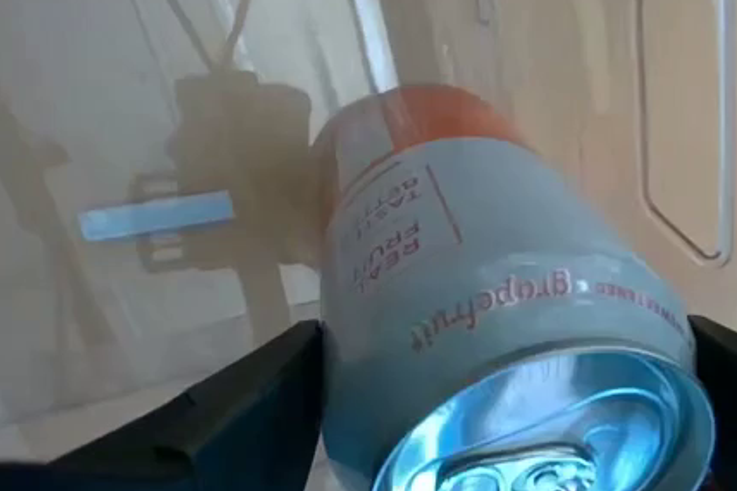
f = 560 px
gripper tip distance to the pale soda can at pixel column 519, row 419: 2.6 cm
